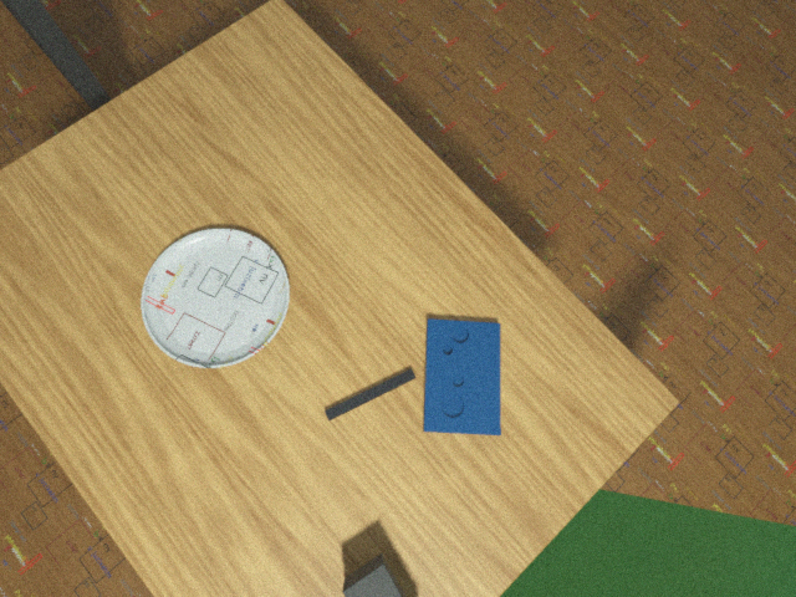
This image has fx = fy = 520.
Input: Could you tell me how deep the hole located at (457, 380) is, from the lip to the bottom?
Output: 6 mm.
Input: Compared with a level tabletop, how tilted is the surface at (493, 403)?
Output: 0 deg.
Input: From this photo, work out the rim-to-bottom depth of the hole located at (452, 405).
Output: 5 mm.
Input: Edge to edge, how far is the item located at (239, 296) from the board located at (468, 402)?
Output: 213 mm.
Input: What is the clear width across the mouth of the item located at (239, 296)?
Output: 211 mm.
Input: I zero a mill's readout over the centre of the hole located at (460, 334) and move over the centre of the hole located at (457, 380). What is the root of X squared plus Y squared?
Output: 70 mm.
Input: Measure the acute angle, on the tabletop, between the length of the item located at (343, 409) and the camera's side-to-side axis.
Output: 26 deg.
